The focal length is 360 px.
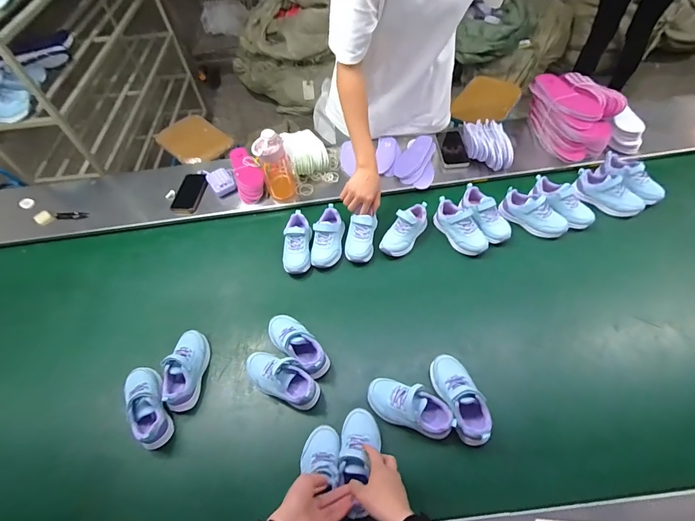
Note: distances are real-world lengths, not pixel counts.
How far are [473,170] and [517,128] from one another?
10.85 inches

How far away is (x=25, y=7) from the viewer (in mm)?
1126

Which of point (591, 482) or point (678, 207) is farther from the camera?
point (678, 207)

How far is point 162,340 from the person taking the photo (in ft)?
4.061

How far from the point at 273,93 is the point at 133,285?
1.558m

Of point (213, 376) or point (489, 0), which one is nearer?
point (213, 376)

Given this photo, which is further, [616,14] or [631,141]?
[616,14]

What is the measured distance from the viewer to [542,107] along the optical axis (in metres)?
1.056

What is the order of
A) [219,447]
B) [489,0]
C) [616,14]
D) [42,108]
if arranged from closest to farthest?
[219,447], [489,0], [42,108], [616,14]

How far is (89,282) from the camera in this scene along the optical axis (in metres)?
1.128

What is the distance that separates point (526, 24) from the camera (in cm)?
203.3

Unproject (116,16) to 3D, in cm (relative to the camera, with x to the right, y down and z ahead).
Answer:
(-111.2, -117.6, 175.4)

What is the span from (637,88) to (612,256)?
1.893 m

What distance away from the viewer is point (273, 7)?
6.716 ft

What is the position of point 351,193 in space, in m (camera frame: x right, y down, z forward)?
(0.011, -0.166, 0.907)

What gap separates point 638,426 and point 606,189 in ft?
1.834

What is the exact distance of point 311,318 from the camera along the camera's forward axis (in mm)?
855

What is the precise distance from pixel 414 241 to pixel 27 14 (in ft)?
4.520

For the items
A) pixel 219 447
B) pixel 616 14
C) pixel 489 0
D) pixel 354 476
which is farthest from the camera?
pixel 616 14

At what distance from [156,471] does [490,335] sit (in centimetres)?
75.0

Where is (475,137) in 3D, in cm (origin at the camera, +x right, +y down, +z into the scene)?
(36.3, -35.0, 103.6)

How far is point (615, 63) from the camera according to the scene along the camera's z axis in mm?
1905

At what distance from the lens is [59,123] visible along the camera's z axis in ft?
3.855
